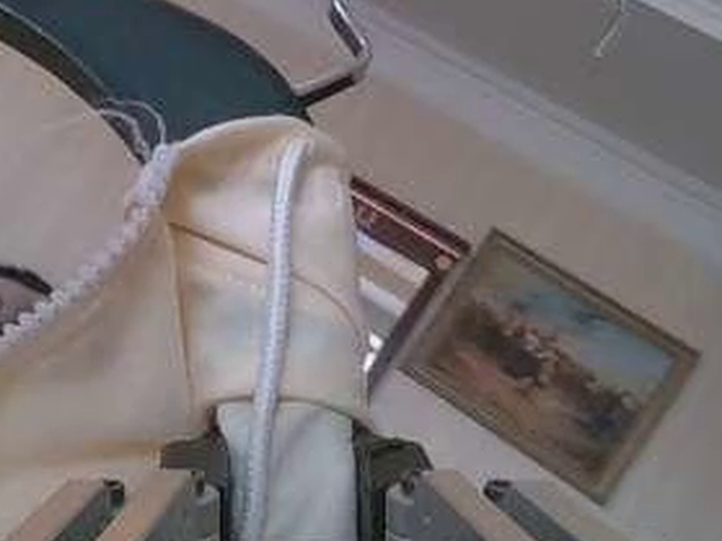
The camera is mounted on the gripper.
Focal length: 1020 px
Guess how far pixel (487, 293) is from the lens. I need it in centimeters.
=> That's 368.3 centimeters.
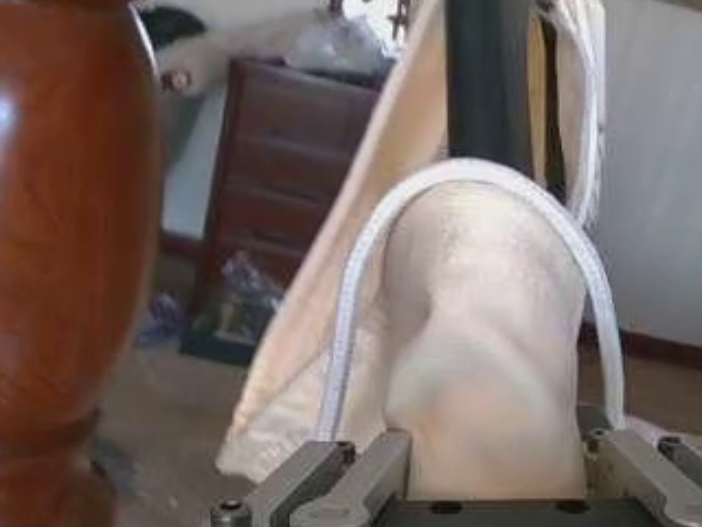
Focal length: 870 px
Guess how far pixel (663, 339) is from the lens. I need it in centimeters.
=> That's 348.7 centimeters.
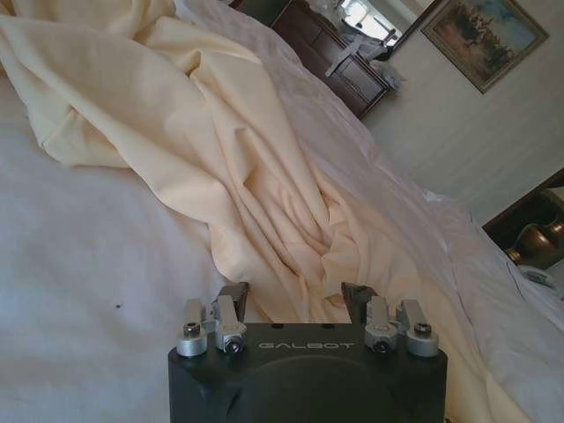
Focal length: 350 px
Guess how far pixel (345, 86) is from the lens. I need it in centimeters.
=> That's 297.7 centimeters.
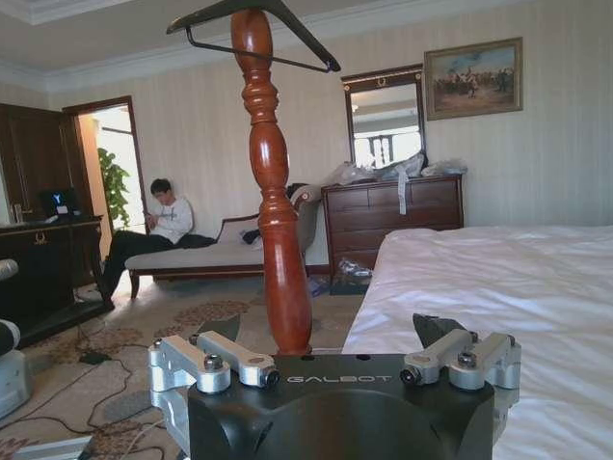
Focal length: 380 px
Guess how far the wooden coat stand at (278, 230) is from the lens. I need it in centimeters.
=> That's 78.8 centimeters.
